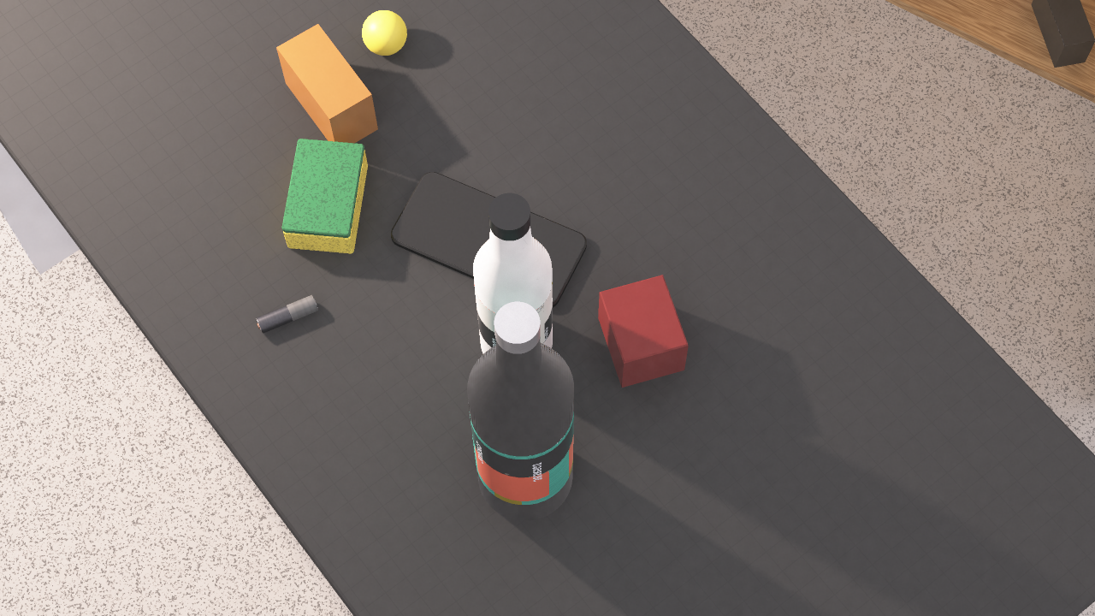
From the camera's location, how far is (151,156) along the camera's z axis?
157.2cm

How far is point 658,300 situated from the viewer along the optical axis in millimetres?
1453

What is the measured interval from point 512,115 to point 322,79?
0.170m

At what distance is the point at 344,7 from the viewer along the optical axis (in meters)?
1.635

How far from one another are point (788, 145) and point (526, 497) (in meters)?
0.412

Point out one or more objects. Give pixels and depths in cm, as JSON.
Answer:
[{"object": "block", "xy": [327, 86], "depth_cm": 153.2}, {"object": "battery", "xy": [287, 314], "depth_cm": 149.4}]

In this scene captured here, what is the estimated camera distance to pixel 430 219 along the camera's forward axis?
1535 millimetres

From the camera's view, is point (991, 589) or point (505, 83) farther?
point (505, 83)

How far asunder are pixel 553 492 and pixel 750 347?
0.222 meters

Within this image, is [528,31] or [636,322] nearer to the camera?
[636,322]

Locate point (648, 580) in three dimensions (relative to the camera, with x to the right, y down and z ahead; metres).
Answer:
(0.079, 0.213, 1.412)

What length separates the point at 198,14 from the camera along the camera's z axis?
1.632 m

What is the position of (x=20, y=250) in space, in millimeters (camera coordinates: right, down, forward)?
(-688, -75, 2357)

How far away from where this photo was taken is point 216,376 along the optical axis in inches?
58.49

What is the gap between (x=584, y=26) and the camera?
5.329ft

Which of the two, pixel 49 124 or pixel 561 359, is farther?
pixel 49 124

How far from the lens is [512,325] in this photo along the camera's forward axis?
1.173 m

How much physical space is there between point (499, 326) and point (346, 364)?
0.345 m
